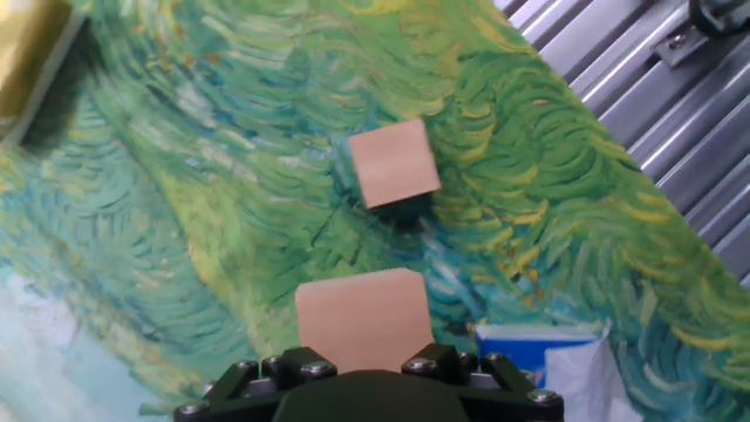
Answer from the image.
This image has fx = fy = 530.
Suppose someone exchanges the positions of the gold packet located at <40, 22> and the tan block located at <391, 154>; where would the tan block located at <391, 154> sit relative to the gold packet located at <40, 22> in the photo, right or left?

left

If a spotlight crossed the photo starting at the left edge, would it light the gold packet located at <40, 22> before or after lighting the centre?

before

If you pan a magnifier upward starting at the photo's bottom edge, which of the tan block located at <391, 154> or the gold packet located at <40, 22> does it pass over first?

the tan block

